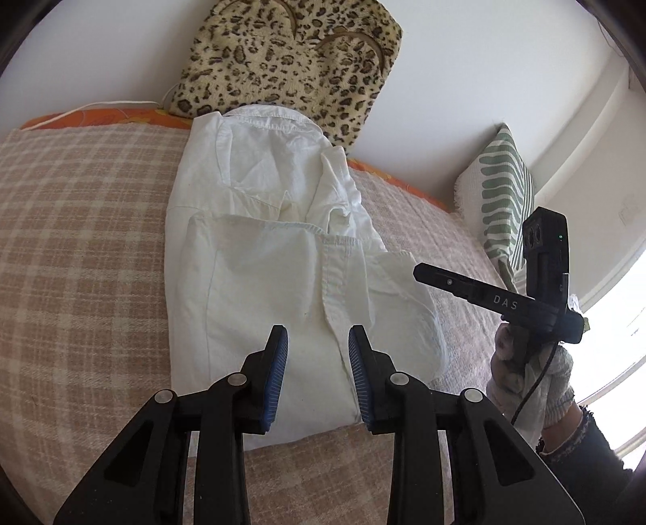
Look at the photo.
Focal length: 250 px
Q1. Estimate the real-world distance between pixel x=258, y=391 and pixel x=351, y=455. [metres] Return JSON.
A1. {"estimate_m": 0.130}

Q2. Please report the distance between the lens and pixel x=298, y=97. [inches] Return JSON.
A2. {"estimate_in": 13.8}

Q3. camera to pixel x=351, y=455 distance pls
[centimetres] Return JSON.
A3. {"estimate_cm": 14.7}

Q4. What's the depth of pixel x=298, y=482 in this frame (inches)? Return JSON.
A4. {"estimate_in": 4.7}

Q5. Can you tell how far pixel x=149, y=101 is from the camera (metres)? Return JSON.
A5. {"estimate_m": 0.279}

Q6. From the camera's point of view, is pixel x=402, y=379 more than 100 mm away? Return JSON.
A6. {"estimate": false}

